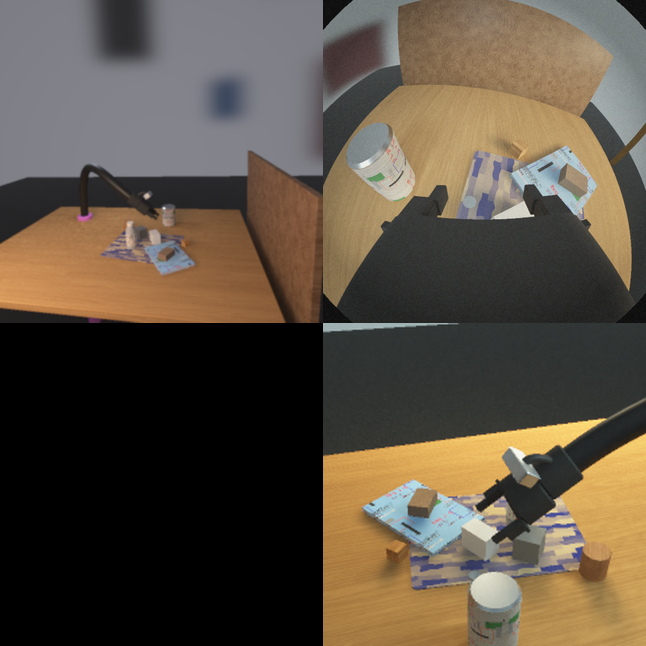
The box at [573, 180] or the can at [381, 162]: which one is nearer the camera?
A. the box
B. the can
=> B.
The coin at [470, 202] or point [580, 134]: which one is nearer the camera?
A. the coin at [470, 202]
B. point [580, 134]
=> A.
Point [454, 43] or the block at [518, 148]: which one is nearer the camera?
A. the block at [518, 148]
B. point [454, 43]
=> A.
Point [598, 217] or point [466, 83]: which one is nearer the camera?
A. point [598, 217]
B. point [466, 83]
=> A.
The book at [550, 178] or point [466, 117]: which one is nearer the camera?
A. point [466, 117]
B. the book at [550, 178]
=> B.
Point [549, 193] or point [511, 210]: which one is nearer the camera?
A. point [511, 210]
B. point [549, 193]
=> A.
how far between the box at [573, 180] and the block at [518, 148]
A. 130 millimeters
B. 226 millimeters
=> A.
